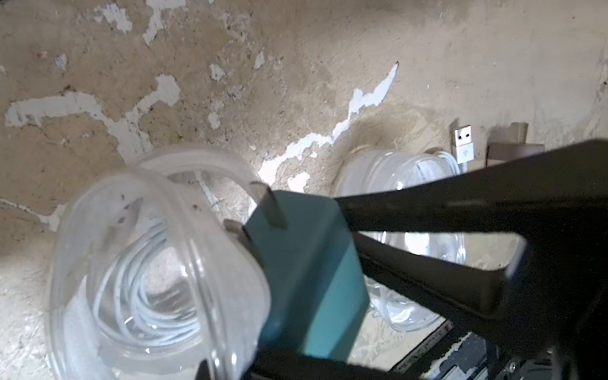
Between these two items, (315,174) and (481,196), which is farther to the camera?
(315,174)

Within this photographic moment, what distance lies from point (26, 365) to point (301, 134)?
167 mm

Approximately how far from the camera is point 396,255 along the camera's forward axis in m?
0.134

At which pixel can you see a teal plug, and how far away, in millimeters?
(310, 271), 97 millimeters

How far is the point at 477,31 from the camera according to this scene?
1.060 feet

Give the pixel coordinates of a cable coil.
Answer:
[148, 300]

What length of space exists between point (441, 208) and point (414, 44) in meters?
0.196

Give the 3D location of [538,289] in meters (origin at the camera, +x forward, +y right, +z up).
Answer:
(0.118, 0.061, -0.025)

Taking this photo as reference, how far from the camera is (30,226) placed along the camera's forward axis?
127 millimetres

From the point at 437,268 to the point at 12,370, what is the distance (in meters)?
0.162

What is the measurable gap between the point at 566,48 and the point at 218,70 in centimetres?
40.2

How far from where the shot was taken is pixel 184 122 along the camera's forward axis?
166 millimetres

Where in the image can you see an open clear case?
[90,369]

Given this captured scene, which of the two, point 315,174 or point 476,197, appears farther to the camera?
point 315,174

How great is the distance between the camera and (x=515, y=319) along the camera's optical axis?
129mm

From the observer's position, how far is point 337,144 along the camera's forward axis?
236 mm

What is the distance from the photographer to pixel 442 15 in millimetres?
291

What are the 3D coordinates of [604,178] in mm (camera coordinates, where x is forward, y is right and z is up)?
(97, 63, 3)

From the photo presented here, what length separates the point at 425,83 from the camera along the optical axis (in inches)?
11.28

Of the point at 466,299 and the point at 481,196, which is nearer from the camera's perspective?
the point at 481,196
